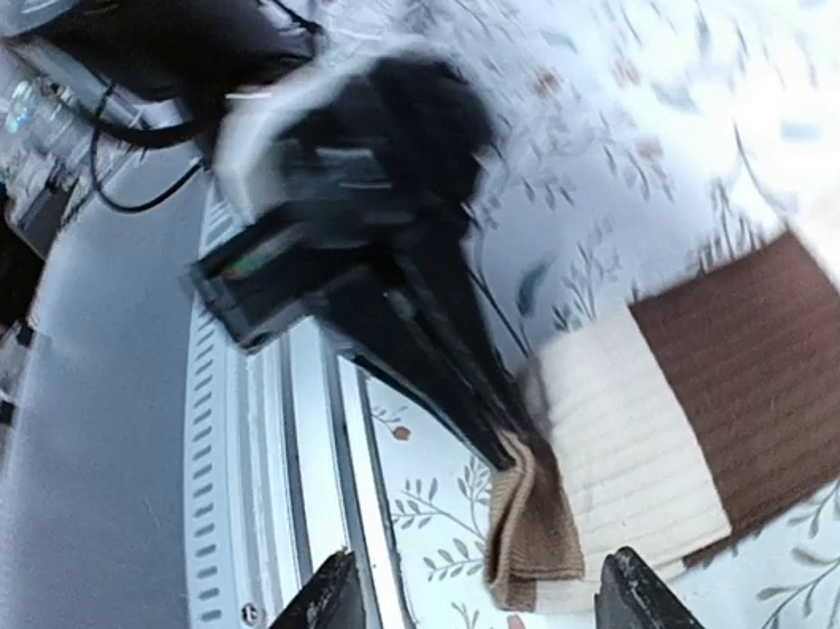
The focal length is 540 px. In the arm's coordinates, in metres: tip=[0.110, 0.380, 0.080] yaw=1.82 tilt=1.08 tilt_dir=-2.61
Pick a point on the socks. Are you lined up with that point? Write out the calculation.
Socks: at (726, 415)
Where the gripper would land if it went straight down: (587, 581)
Gap right in the image ≈ 0.048 m
Gap up in the image ≈ 0.042 m
Image right, in the arm's axes = (cos(yaw), sin(yaw)) = (cos(1.82), sin(1.82)) = (-0.247, 0.969)
Image up, in the arm's axes = (-sin(yaw), cos(yaw)) = (-0.969, -0.247)
Move = gap right × image right + gap up × image up = 0.048 × (-0.247, 0.969) + 0.042 × (-0.969, -0.247) = (-0.053, 0.036) m
Target = tip + move = (0.110, 0.380) + (-0.053, 0.036) = (0.057, 0.416) m
Length of the move = √((-0.053)² + 0.036²) = 0.064 m
Lined up (within 0.02 m)? 0.064 ≥ 0.02, so no
